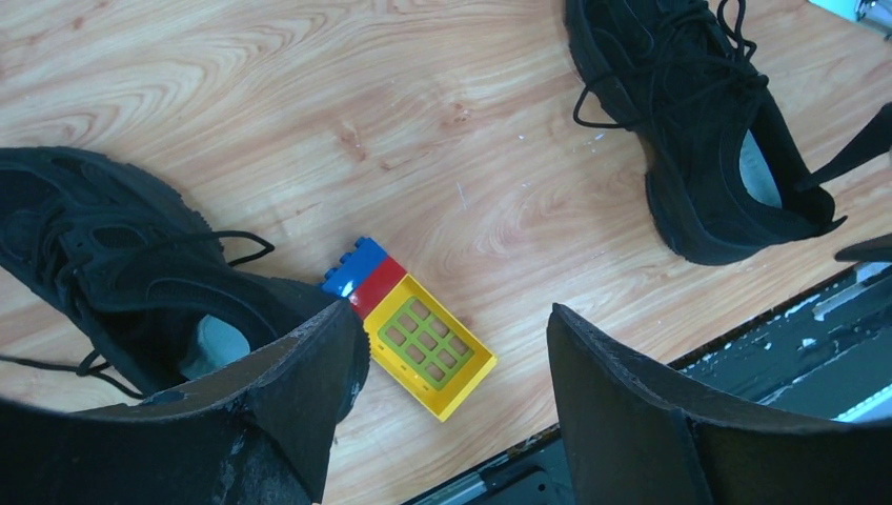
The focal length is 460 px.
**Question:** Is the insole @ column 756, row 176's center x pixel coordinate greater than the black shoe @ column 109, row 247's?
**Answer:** yes

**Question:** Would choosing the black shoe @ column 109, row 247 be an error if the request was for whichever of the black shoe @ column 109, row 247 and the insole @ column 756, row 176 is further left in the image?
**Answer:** no

